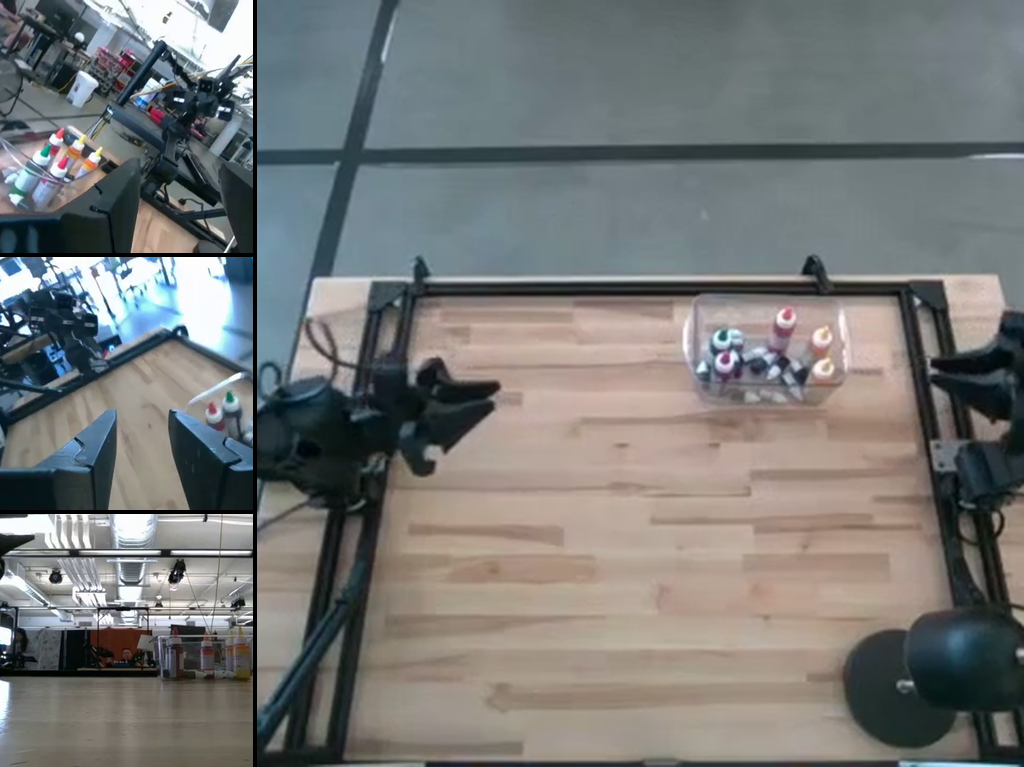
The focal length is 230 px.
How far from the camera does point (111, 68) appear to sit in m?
4.32

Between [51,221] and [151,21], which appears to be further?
[151,21]

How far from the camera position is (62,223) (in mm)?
37

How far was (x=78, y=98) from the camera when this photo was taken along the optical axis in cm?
408.5

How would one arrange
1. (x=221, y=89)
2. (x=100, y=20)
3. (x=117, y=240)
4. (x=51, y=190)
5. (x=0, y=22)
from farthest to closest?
1. (x=100, y=20)
2. (x=0, y=22)
3. (x=221, y=89)
4. (x=51, y=190)
5. (x=117, y=240)

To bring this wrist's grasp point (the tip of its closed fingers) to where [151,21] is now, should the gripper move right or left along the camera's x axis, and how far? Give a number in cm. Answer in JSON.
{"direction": "right", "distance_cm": 49.0}

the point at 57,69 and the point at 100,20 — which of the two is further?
the point at 100,20

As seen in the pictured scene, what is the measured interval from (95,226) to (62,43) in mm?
4268

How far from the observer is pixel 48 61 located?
3.97m

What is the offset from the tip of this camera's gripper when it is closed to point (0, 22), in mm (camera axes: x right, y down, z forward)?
(-1878, -1564, 3603)

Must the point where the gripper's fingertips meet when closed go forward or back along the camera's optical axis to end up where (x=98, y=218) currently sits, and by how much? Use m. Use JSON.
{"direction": "back", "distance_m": 0.051}

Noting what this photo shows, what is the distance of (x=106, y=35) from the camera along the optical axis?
181.77 inches

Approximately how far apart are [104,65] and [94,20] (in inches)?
39.57

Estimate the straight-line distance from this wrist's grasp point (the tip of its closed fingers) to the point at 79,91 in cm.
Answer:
407.7

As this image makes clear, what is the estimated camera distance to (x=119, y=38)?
4606 millimetres

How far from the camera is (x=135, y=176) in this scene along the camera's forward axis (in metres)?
0.09

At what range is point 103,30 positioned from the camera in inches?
181.92

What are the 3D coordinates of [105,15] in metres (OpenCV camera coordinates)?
(-0.405, -2.199, 4.618)

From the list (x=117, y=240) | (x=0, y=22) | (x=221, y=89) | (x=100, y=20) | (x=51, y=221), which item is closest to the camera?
(x=51, y=221)

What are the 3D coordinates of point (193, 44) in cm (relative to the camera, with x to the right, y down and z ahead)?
(140.7, -171.8, 462.5)

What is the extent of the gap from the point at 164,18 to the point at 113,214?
506.6cm

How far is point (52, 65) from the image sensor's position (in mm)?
3985

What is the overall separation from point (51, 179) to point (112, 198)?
1.415 feet

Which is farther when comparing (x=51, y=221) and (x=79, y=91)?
(x=79, y=91)

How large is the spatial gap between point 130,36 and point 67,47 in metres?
1.31

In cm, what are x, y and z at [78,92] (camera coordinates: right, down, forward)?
(-78.8, -56.9, 406.2)
